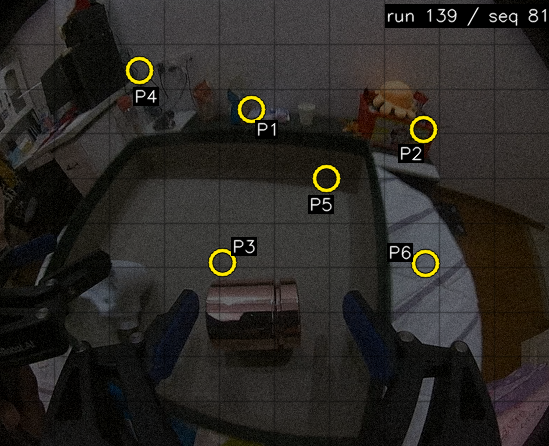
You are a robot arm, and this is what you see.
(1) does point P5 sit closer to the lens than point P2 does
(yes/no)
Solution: Yes.
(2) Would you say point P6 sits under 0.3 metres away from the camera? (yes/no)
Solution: Yes.
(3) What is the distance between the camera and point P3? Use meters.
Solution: 0.175 metres.
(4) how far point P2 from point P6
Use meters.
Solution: 0.800 metres.
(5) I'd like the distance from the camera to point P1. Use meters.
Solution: 0.975 metres.
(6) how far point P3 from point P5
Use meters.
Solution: 0.132 metres.
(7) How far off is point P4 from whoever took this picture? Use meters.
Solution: 0.788 metres.
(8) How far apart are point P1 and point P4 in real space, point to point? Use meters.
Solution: 0.694 metres.
